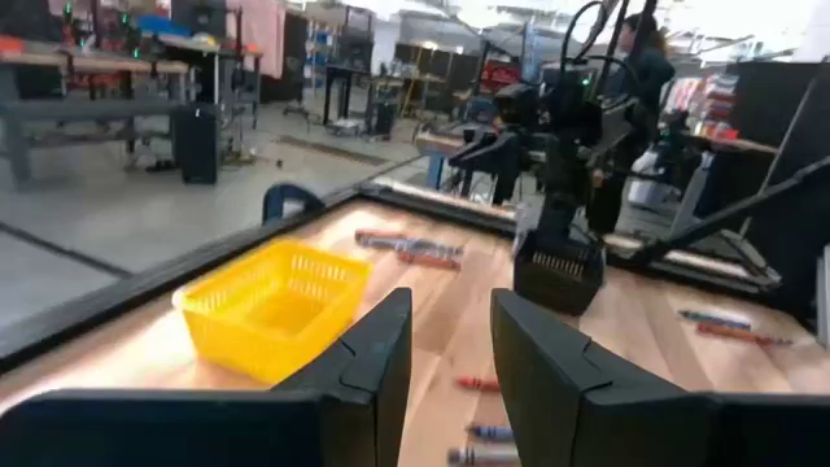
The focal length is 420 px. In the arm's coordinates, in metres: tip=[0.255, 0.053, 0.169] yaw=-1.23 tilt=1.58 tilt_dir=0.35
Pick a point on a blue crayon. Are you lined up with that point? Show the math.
Blue crayon: at (490, 433)
Where the gripper would land if lowered vertically: below the picture
Offset right in the picture ≈ 0.074 m
Offset up in the picture ≈ 0.156 m
Picture right, in the arm's axes = (cos(yaw), sin(yaw)) = (cos(-1.23), sin(-1.23)) = (0.334, -0.942)
Picture up, in the arm's axes = (-sin(yaw), cos(yaw)) = (0.942, 0.334)
Move = offset right × picture right + offset up × picture up = 0.074 × (0.334, -0.942) + 0.156 × (0.942, 0.334) = (0.172, -0.018) m
New position = tip + move = (0.255, 0.053) + (0.172, -0.018) = (0.427, 0.035) m
Length of the move = √(0.172² + (-0.018)²) = 0.173 m
Lined up (within 0.02 m)? 0.173 ≥ 0.02, so no
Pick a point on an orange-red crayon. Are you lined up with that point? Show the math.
Orange-red crayon: at (471, 383)
Where the gripper would land if lowered vertically: below the picture
Offset right in the picture ≈ 0.064 m
Offset up in the picture ≈ 0.212 m
Picture right, in the arm's axes = (cos(yaw), sin(yaw)) = (cos(-1.23), sin(-1.23)) = (0.334, -0.942)
Picture up, in the arm's axes = (-sin(yaw), cos(yaw)) = (0.942, 0.334)
Move = offset right × picture right + offset up × picture up = 0.064 × (0.334, -0.942) + 0.212 × (0.942, 0.334) = (0.221, 0.011) m
New position = tip + move = (0.255, 0.053) + (0.221, 0.011) = (0.476, 0.064) m
Length of the move = √(0.221² + 0.011²) = 0.221 m
Lined up (within 0.02 m)? 0.221 ≥ 0.02, so no
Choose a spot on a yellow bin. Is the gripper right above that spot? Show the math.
Yellow bin: at (269, 309)
Where the gripper would land if lowered vertically: below the picture
Offset right in the picture ≈ -0.137 m
Offset up in the picture ≈ 0.276 m
Picture right, in the arm's axes = (cos(yaw), sin(yaw)) = (cos(-1.23), sin(-1.23)) = (0.334, -0.942)
Picture up, in the arm's axes = (-sin(yaw), cos(yaw)) = (0.942, 0.334)
Move = offset right × picture right + offset up × picture up = -0.137 × (0.334, -0.942) + 0.276 × (0.942, 0.334) = (0.214, 0.221) m
New position = tip + move = (0.255, 0.053) + (0.214, 0.221) = (0.469, 0.274) m
Length of the move = √(0.214² + 0.221²) = 0.308 m
Lined up (within 0.02 m)? 0.308 ≥ 0.02, so no
